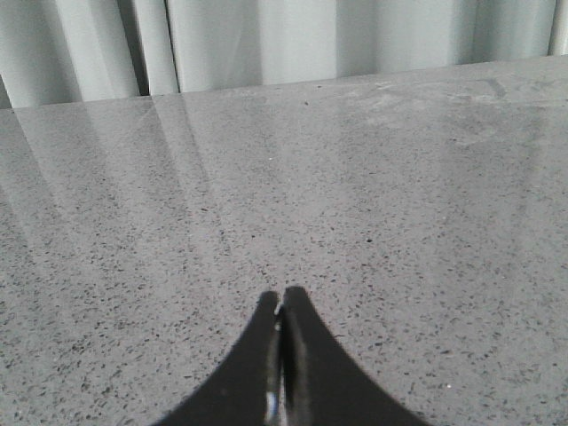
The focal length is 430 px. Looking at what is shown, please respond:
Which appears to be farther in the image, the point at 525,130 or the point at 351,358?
the point at 525,130

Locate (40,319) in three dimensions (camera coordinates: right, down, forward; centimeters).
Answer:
(-14.1, 6.6, 25.0)

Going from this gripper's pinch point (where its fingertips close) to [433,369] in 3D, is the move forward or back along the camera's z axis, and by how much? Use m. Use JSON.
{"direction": "forward", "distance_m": 0.075}

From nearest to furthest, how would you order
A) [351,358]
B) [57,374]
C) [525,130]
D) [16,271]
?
[351,358], [57,374], [16,271], [525,130]

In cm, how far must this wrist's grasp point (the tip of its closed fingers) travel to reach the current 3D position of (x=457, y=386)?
10.7

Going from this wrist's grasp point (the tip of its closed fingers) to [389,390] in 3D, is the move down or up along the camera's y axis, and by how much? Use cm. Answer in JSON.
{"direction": "down", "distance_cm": 4.7}

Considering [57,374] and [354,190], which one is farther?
[354,190]

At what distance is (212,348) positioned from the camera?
0.22 meters

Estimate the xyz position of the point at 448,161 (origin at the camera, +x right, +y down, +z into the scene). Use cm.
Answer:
(13.6, -3.5, 36.9)

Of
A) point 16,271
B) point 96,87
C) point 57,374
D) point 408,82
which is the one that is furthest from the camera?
point 96,87

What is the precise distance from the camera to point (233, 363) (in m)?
0.08

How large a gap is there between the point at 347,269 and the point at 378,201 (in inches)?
3.24

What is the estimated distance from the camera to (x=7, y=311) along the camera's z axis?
26.1cm

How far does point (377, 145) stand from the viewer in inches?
16.31

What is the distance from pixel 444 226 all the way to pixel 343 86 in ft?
1.24

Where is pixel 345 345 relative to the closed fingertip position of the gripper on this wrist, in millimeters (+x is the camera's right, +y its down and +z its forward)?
(27, 36, 91)

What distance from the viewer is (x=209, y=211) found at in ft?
1.11

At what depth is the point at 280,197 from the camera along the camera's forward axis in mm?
346

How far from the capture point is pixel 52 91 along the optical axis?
678 mm

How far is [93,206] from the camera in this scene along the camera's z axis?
372mm

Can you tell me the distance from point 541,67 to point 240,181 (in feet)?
1.47

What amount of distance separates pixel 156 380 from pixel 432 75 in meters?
0.55

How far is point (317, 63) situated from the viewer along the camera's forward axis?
64.8cm

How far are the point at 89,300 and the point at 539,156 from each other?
1.153ft

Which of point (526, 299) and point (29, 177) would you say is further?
point (29, 177)

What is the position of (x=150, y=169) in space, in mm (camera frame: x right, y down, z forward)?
(-136, -35, 433)

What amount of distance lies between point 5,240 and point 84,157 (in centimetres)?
16.8
